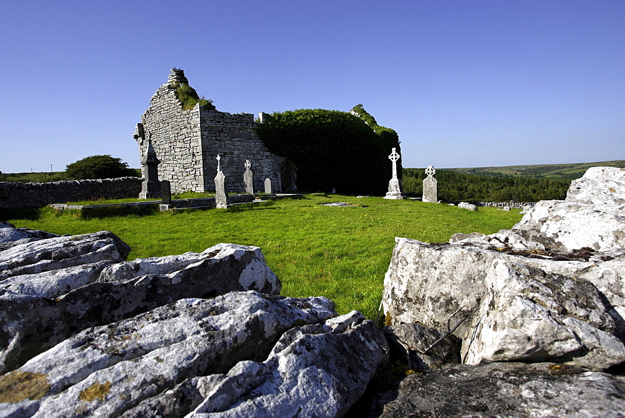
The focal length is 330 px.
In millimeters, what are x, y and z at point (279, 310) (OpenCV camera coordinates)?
(-223, 678, 2201)

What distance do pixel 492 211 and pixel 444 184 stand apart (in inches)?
819

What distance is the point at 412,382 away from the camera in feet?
6.93

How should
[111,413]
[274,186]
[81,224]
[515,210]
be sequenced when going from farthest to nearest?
[274,186] > [515,210] > [81,224] > [111,413]

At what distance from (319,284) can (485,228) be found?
732cm

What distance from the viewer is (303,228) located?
9984 millimetres

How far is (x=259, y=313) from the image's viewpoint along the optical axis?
2.03m

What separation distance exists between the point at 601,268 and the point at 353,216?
9798 mm

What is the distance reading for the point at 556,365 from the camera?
2.00m

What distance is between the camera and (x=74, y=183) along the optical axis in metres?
19.0

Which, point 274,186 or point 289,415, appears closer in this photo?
point 289,415

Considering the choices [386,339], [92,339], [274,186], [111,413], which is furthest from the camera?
[274,186]

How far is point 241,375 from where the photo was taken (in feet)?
5.28

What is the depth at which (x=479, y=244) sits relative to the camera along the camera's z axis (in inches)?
125

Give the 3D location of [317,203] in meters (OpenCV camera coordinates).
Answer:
(0.24, -0.27, 16.81)

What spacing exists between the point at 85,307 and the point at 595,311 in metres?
3.25

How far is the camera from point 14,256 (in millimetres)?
2729

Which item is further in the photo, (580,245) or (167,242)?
(167,242)

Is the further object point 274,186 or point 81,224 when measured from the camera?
point 274,186

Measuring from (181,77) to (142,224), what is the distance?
16.6m

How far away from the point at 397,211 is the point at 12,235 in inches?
485

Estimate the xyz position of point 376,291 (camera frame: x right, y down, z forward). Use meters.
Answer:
(0.88, 1.13, 4.54)

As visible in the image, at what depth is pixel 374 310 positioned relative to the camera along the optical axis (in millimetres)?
3822
